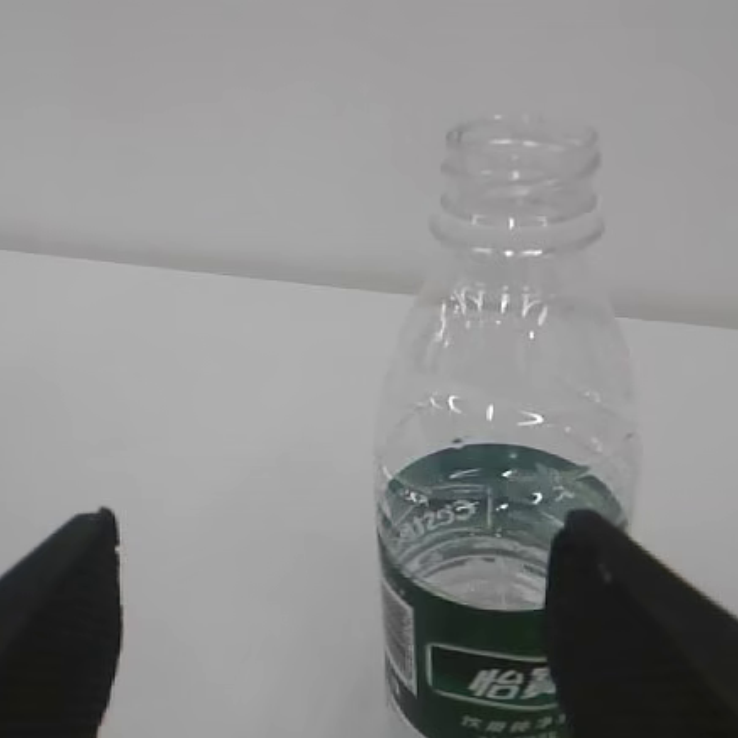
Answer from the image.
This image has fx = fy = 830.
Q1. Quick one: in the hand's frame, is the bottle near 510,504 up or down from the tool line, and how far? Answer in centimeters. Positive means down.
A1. 2.8

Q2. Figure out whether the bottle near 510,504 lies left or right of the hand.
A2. right

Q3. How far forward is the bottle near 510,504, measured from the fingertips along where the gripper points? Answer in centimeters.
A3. 5.2

